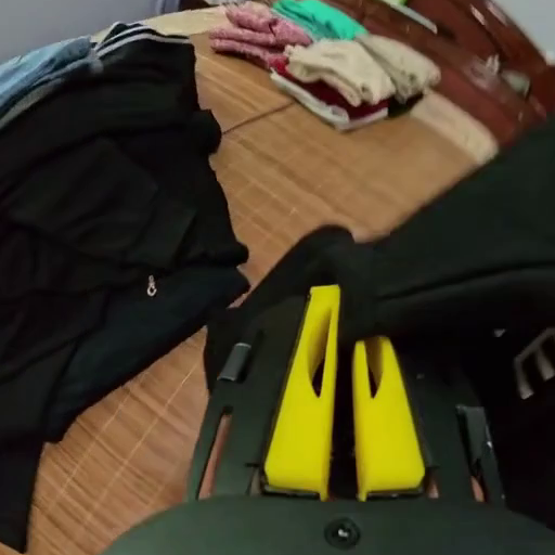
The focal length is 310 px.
The distance between the lens and the spot at pixel <89, 201> is 499 mm.
Along the camera's viewing axis, the spot at pixel <492, 113> is 1324 mm out.
The range from the camera to the spot at pixel <117, 116> is 536 mm.
The distance from the spot at pixel <550, 94> to the spot at pixel <285, 81> is 1608 mm.
The actual distance between the spot at pixel <89, 201> and the spot at pixel <117, 116> is close to 185 mm.
The segment joining the spot at pixel <414, 63> and the spot at pixel <412, 54> has a length of 128 mm.
From where the picture was taken, the spot at pixel <285, 81> is about 1047 mm away.
Seen from the camera, the spot at pixel <412, 54> lies at a depth of 1203 mm.
